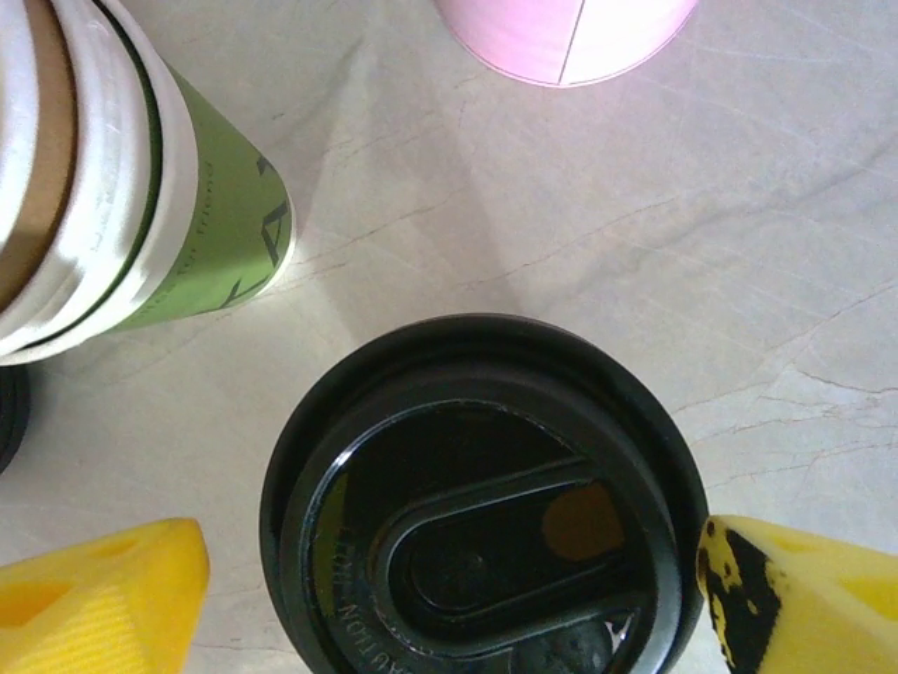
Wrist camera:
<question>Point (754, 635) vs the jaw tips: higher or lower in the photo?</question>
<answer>lower</answer>
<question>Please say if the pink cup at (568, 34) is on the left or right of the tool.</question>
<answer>right</answer>
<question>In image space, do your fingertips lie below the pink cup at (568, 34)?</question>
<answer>yes</answer>
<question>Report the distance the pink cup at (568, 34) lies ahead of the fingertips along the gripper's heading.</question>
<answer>0.124 metres</answer>
